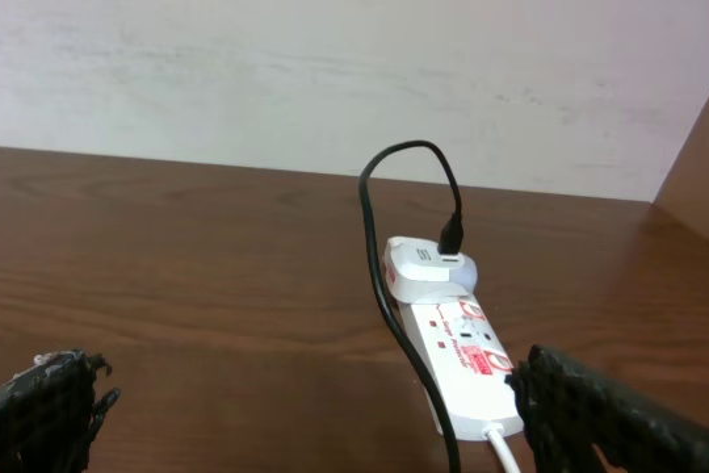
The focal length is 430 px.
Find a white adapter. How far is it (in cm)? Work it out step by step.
Location: (431, 277)
Opposite edges: (417, 239), (489, 430)
Apparent size = sqrt((489 - 417)^2 + (430 - 239)^2) = 204 px
True size ≈ 15.3 cm
Depth = focal length * true size / apparent size = 430 * 15.3 / 204 = 32.2 cm
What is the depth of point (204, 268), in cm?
40.5
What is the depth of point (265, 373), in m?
0.304
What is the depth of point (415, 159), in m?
0.620
